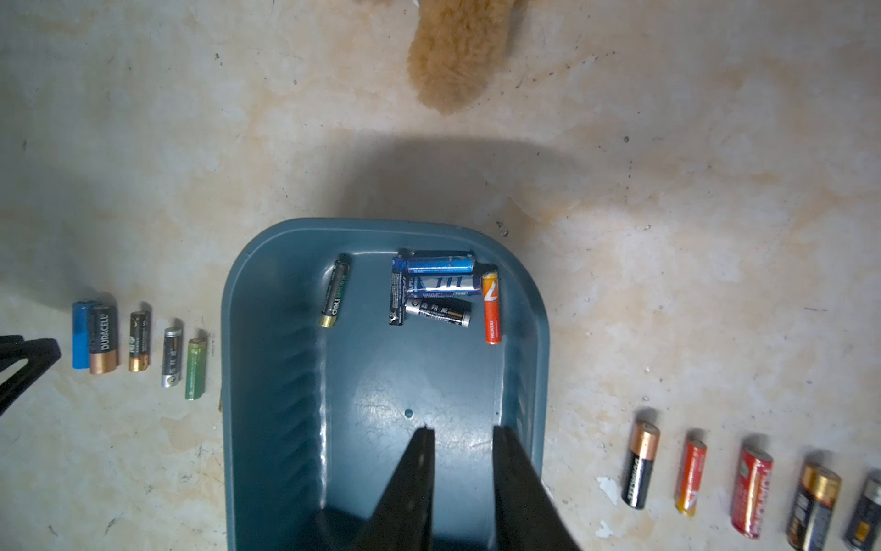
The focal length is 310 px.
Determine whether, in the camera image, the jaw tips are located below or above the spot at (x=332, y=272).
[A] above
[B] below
[B]
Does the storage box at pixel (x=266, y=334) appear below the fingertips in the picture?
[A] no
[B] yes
[A]
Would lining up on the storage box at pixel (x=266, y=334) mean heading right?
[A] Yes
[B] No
[B]
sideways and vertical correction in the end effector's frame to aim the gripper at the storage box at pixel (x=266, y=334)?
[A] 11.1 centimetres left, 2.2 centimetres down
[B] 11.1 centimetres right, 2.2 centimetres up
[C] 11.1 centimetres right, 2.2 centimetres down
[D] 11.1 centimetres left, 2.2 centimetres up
[A]
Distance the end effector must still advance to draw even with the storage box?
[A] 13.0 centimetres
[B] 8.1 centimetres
[B]
